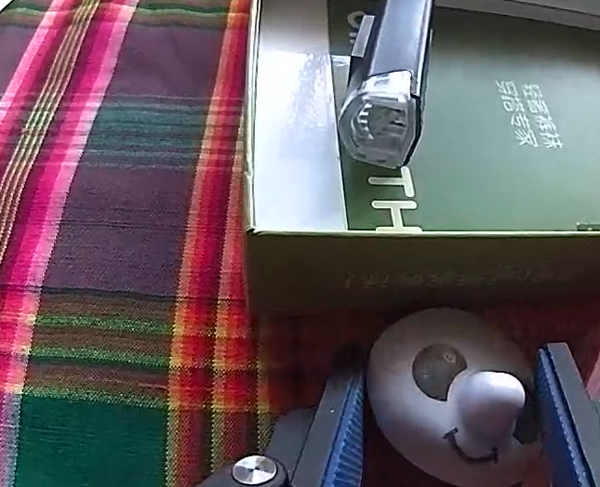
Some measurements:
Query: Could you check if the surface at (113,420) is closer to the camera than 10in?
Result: Yes.
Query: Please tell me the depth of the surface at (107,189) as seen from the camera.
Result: 6.1in.
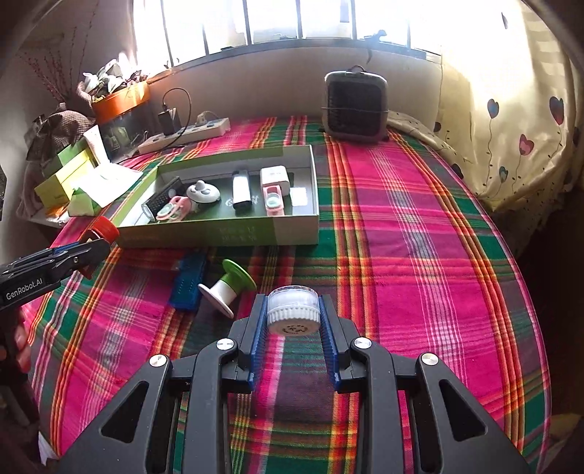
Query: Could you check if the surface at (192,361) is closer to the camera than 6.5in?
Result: Yes.
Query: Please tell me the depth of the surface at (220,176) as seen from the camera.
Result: 12.0in.
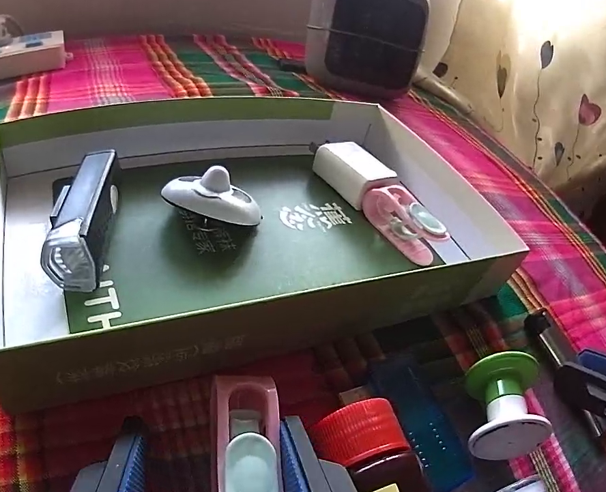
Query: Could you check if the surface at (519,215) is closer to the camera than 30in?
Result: Yes.
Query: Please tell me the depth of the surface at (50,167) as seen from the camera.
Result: 7.7in.
